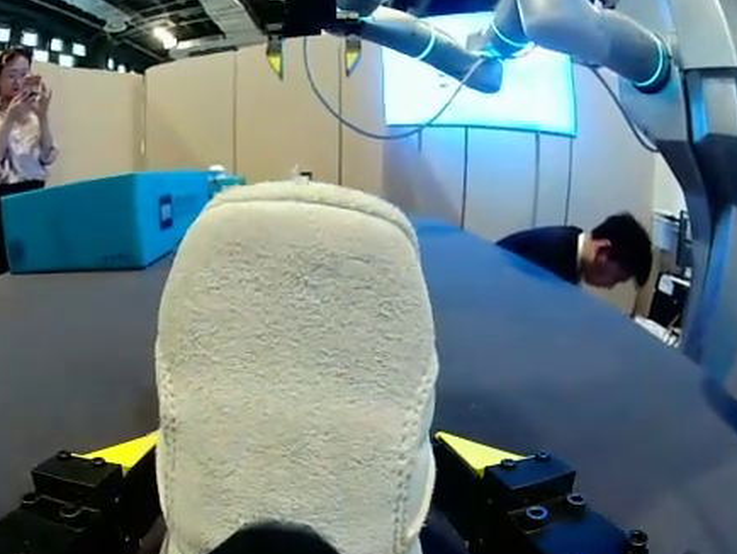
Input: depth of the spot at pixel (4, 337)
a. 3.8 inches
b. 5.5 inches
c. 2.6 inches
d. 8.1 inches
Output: d. 8.1 inches
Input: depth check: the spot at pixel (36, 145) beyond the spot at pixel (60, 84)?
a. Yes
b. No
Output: b. No
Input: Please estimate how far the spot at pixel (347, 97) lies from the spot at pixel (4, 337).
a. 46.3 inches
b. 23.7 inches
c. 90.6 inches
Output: c. 90.6 inches
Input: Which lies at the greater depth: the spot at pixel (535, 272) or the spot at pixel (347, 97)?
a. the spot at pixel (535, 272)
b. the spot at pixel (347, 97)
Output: b. the spot at pixel (347, 97)
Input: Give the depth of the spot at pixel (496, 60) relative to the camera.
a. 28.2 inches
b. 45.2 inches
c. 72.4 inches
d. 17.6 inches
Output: a. 28.2 inches
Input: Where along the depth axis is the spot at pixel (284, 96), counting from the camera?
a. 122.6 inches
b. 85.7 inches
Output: b. 85.7 inches
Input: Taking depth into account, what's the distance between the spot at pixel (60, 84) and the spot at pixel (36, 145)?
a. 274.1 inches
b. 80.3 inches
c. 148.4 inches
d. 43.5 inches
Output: d. 43.5 inches
